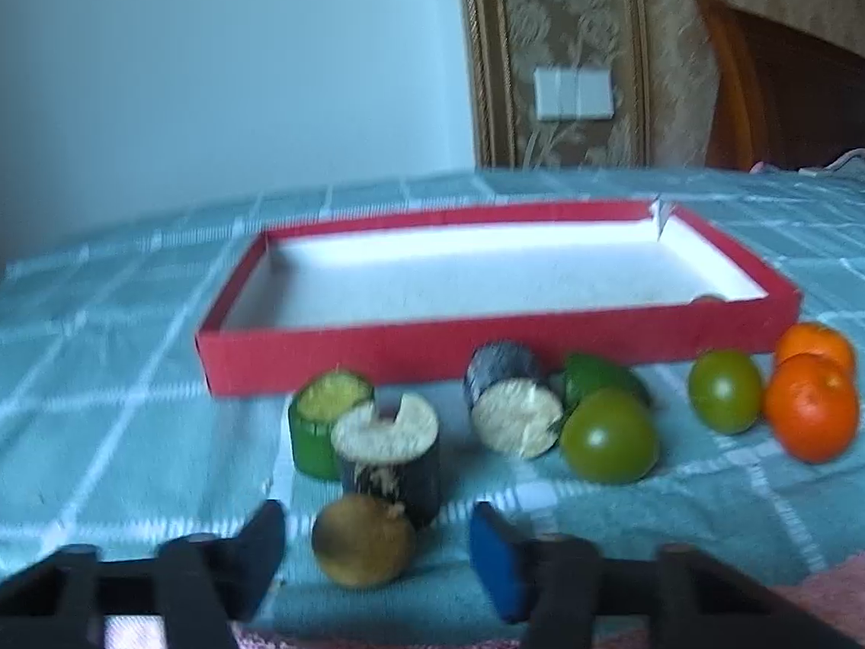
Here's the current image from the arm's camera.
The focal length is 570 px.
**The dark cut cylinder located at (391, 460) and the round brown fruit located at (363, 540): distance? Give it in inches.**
approx. 1.0 in

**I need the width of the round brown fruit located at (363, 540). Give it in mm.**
approx. 29 mm

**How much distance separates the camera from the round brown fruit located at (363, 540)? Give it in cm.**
approx. 15.4 cm

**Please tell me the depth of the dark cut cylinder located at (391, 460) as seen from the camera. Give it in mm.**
approx. 167 mm

